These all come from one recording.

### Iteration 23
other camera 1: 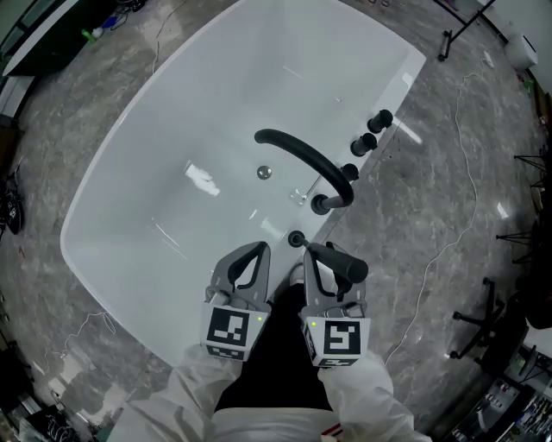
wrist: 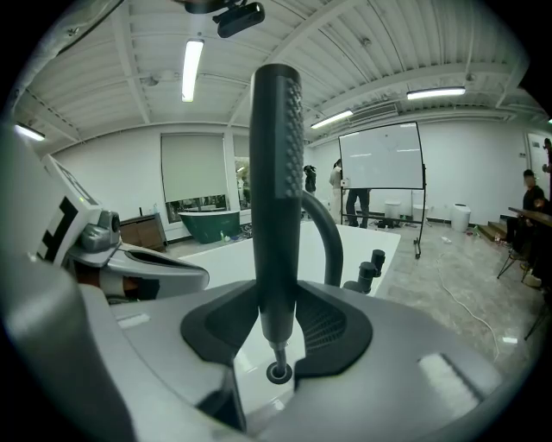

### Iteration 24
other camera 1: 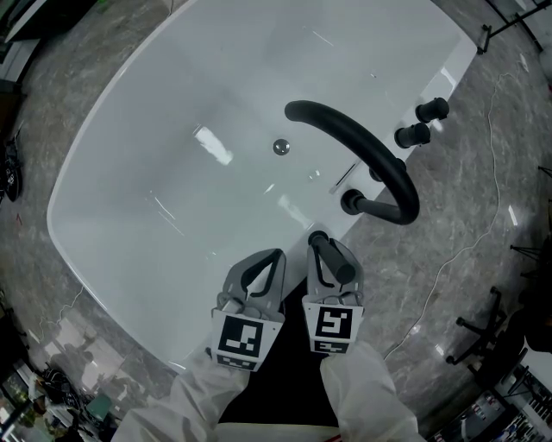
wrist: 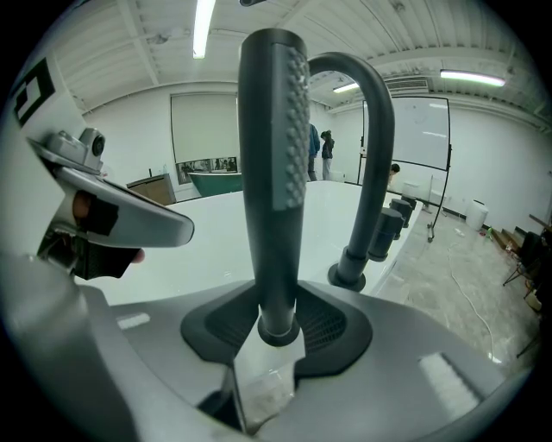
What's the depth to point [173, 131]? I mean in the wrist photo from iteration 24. About 2.01 meters.
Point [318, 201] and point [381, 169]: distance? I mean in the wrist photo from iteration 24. About 0.93 meters, straight-line.
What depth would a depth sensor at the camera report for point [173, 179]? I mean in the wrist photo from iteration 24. Close to 2.37 meters.
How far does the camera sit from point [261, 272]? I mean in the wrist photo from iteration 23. Looks like 0.07 meters.
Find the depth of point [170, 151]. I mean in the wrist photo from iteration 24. Roughly 2.13 meters from the viewpoint.
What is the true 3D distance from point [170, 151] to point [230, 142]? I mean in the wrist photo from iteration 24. Looks like 1.39 meters.
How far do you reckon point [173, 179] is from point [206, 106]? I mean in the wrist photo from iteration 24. Around 1.82 meters, point to point.
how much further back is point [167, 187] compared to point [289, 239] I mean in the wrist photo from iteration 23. Estimated 2.28 meters.
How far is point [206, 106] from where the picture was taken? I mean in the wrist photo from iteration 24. Looks like 2.14 meters.
